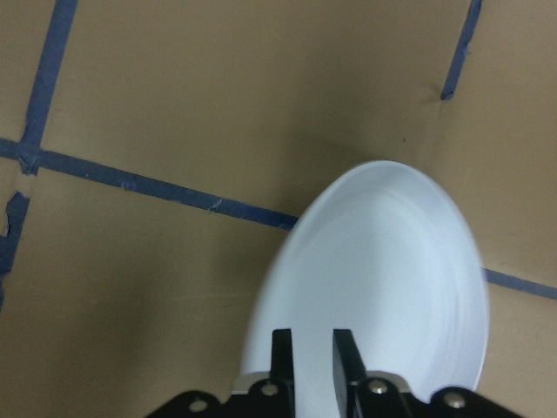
* **the spot at pixel (440, 163) distance to camera:** 0.293 m
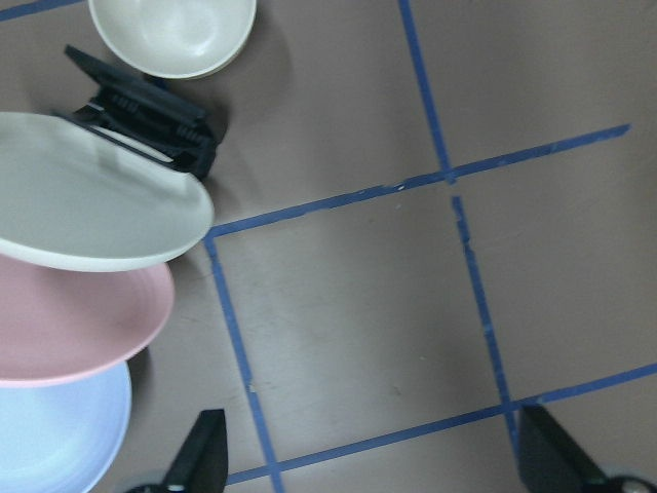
* **the spot at pixel (154, 200) distance to camera:** 0.379 m
